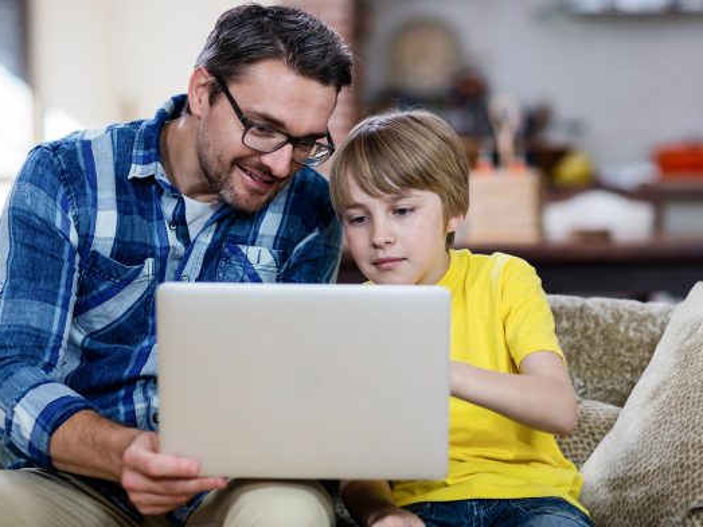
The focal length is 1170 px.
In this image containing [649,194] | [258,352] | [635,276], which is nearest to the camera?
[258,352]

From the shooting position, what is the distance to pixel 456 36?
706 centimetres

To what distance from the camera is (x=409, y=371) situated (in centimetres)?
123

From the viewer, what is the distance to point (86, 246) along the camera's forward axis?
1.78m

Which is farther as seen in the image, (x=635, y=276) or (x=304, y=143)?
(x=635, y=276)

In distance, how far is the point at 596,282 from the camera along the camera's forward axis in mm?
3164

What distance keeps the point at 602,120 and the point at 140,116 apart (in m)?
2.78

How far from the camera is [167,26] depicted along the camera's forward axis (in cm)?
707

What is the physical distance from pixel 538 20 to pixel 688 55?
0.93 meters

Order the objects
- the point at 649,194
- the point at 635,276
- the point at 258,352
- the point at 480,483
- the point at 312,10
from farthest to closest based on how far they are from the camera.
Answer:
the point at 312,10, the point at 649,194, the point at 635,276, the point at 480,483, the point at 258,352

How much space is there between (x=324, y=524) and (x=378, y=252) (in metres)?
0.40

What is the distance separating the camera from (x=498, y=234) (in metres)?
3.30

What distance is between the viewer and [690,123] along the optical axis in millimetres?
6942

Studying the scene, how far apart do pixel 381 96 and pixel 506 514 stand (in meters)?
5.72

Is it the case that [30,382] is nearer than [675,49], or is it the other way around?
[30,382]

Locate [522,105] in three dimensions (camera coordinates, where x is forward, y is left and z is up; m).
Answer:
(6.95, -1.02, 0.95)

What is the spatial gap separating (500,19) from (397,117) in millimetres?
5520

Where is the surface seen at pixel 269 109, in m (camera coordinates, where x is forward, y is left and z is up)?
(1.77, 0.12, 0.23)

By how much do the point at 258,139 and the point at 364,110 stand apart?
5.23 m

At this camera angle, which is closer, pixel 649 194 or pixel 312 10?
pixel 649 194

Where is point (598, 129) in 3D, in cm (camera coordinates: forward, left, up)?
(697, -149, 80)

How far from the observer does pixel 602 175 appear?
6807 millimetres

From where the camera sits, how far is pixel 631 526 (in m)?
1.63
